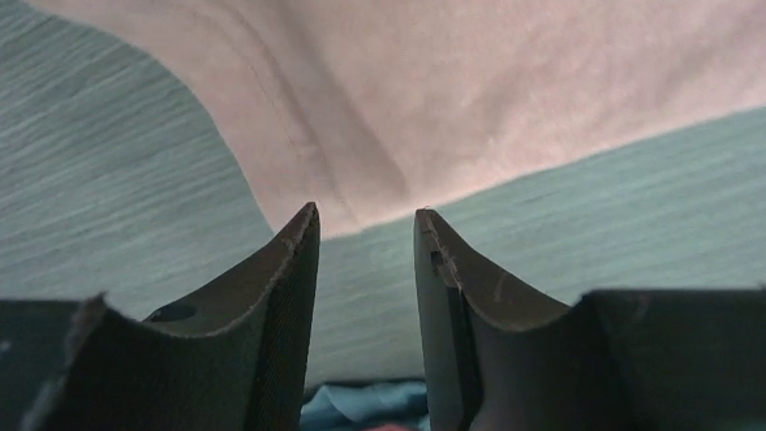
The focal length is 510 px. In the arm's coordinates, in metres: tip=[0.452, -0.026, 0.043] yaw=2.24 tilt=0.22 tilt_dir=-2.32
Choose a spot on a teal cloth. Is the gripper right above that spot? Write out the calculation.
Teal cloth: at (356, 403)
Where the gripper would land: (373, 160)
Offset right in the image: about -0.010 m
Offset up in the image: about -0.166 m
Image right, in the arm's axes = (cos(yaw), sin(yaw)) = (cos(2.24), sin(2.24)) = (-0.620, 0.784)
Image up, in the arm's axes = (-sin(yaw), cos(yaw)) = (-0.784, -0.620)
Move = offset right * image right + offset up * image up = -0.010 * (-0.620, 0.784) + (-0.166) * (-0.784, -0.620) = (0.136, 0.095) m
Goal = tip + move = (0.452, -0.026) + (0.136, 0.095) = (0.588, 0.069) m
Length of the move = sqrt(0.136^2 + 0.095^2) = 0.166 m
Lined up (within 0.02 m)? 0.166 >= 0.02, so no
